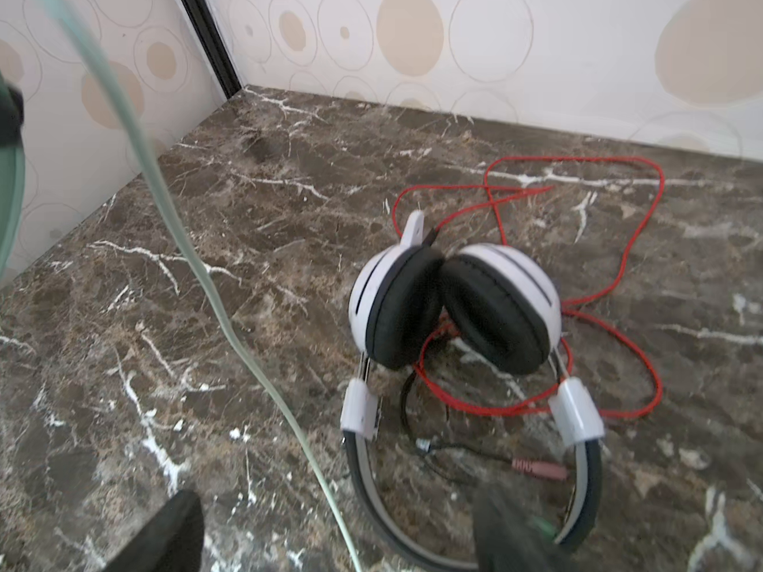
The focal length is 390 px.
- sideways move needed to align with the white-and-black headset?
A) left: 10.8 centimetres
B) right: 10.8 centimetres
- B
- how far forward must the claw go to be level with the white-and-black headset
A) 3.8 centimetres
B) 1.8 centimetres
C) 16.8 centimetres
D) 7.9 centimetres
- C
